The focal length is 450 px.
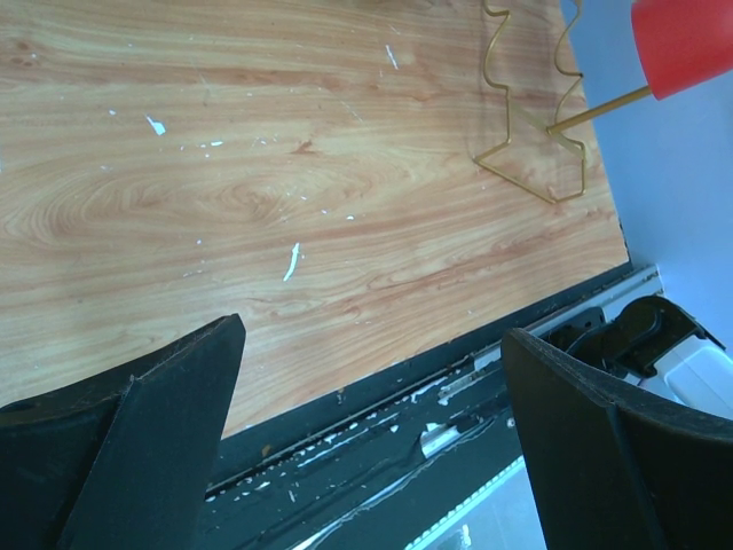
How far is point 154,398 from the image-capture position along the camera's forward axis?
9.1cm

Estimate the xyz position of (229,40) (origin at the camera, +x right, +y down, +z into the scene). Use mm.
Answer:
(-116, -192, 358)

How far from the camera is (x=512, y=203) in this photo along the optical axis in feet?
1.761

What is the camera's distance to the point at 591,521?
3.47 inches

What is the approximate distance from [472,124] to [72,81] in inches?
15.25

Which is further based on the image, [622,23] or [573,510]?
[622,23]

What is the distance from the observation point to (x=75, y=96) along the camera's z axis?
0.949ft

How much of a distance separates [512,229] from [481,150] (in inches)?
3.91

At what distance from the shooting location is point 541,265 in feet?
1.809

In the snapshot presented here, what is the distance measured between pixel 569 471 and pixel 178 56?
0.367 metres

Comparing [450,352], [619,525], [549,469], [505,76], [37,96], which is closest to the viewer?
[619,525]

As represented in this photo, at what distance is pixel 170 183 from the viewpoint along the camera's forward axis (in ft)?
1.036

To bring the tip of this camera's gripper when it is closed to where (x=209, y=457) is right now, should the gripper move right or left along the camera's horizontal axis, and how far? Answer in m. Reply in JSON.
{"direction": "left", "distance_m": 0.045}

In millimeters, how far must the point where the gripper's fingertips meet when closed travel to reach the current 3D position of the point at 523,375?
50

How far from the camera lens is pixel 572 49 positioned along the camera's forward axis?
2.223 feet

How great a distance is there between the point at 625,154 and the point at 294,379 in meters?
0.673

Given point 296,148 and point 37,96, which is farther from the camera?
point 296,148

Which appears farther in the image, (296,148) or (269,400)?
(296,148)

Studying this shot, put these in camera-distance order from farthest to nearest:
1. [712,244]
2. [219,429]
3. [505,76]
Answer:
1. [712,244]
2. [505,76]
3. [219,429]

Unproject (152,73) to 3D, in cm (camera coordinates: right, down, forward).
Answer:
(-15.9, -14.8, 32.0)

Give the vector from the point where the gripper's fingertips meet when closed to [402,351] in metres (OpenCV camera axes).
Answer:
(0.027, 0.048, 0.262)

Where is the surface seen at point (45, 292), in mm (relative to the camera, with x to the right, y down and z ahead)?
(-197, 8, 266)

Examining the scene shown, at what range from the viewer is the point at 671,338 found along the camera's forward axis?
0.425 m

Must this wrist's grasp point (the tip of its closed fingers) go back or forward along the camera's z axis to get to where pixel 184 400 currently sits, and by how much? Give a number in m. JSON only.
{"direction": "back", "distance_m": 0.043}

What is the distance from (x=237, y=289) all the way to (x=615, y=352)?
38.0 centimetres

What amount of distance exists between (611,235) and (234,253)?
565 mm

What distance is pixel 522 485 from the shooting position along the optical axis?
473mm
